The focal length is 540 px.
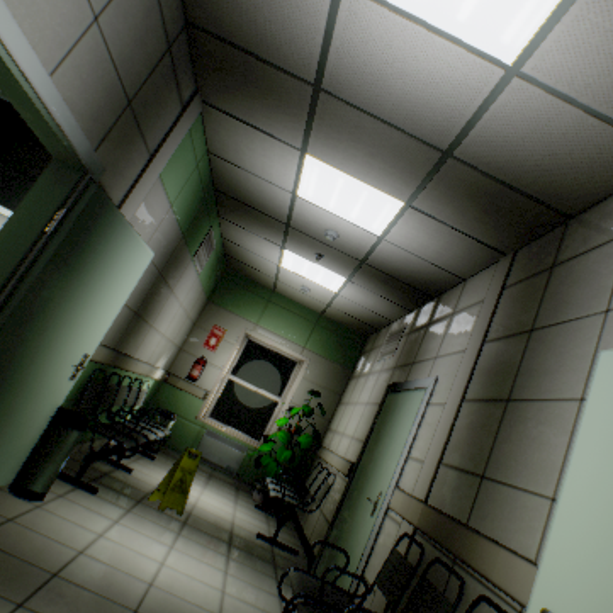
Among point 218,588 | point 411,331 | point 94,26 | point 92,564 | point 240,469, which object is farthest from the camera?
point 240,469

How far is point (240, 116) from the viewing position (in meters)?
4.48

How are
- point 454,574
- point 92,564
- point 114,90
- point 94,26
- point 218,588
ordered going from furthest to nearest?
1. point 218,588
2. point 92,564
3. point 114,90
4. point 454,574
5. point 94,26

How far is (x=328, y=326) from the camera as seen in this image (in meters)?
10.4

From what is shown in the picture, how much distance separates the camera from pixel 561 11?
2.16 m

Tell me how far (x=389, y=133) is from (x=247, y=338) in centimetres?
716

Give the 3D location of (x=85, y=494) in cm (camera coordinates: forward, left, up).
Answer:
(526, 191, -162)

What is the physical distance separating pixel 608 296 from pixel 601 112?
96cm

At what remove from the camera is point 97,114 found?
10.5ft

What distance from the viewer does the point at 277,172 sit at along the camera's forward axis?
520cm

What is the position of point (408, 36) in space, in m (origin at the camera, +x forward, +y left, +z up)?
(2.72, -0.55, 1.45)

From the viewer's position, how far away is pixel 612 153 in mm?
2813

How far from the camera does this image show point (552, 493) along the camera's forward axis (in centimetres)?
256

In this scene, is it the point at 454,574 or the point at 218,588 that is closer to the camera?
the point at 454,574

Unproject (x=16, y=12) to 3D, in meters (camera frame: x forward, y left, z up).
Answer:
(2.20, 1.17, 1.20)

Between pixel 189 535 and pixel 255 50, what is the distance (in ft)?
14.3

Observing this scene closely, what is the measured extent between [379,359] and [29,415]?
16.7 feet

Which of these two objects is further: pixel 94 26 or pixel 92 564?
pixel 92 564

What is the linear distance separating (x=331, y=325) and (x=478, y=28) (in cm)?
817

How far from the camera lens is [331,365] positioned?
33.8 feet

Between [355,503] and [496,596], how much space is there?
324 centimetres

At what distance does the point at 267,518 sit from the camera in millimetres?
8240

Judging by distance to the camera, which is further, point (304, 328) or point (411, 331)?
point (304, 328)
